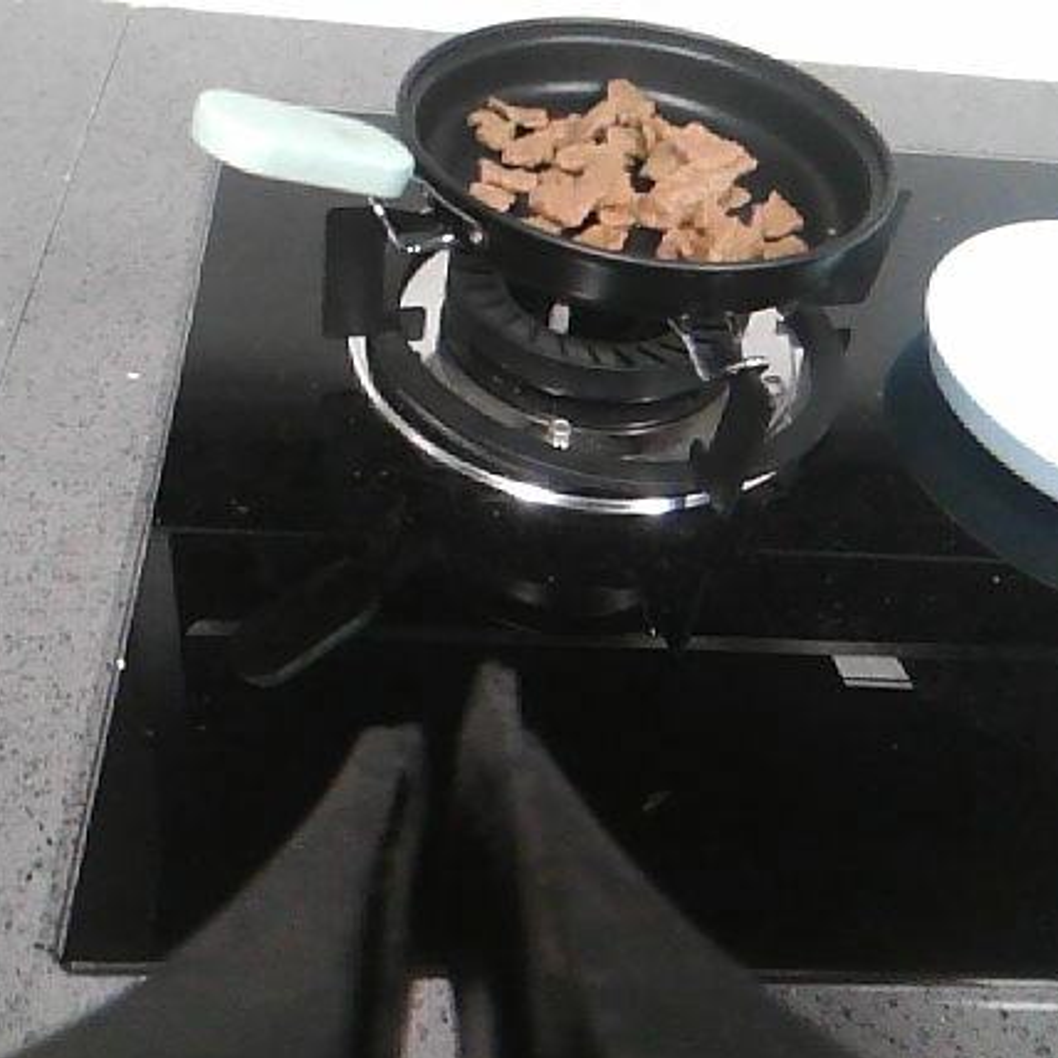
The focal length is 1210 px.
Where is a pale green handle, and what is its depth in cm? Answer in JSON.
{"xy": [268, 137], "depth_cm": 31.4}
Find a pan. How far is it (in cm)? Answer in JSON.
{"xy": [821, 154], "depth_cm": 42.9}
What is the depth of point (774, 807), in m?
0.328
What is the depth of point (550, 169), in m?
0.423
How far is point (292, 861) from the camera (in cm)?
9.3
